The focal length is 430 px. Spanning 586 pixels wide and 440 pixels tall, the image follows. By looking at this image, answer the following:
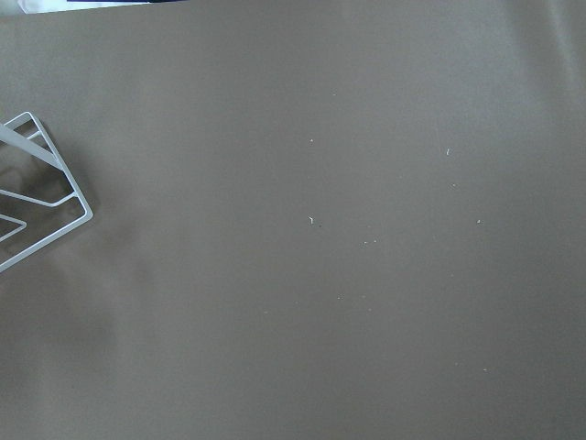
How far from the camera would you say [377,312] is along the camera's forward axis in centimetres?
43.1

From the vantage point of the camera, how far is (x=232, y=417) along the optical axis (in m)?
0.41

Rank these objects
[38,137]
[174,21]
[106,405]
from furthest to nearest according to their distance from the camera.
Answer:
[174,21] > [38,137] > [106,405]

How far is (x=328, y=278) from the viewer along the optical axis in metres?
0.43

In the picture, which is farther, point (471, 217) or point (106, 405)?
point (471, 217)

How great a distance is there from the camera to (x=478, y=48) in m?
0.48

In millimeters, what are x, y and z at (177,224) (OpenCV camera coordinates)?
(-120, 2, 440)

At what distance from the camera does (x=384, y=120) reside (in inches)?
18.25

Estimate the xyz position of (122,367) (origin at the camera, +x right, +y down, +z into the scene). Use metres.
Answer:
(-0.168, 0.142, 0.417)

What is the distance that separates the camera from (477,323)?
1.416ft

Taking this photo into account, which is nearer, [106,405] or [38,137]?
[106,405]

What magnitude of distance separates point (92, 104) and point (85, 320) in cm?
22.7

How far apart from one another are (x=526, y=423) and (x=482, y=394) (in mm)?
50

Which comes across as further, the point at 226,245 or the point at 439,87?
the point at 439,87

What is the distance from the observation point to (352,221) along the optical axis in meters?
0.45

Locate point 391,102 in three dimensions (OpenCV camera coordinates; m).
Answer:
(0.107, -0.132, 0.467)

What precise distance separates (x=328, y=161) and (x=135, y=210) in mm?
208

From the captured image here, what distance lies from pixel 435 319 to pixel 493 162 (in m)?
0.18

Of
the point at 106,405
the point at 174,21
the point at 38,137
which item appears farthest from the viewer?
the point at 174,21

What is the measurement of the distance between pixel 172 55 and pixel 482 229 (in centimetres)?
38.4

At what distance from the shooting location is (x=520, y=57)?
0.48 m

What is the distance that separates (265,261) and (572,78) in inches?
15.75

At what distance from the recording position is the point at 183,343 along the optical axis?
1.384 feet
